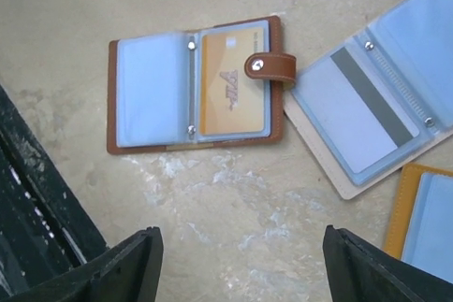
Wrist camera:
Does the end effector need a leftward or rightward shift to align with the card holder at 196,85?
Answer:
left
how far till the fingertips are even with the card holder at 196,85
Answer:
185 mm
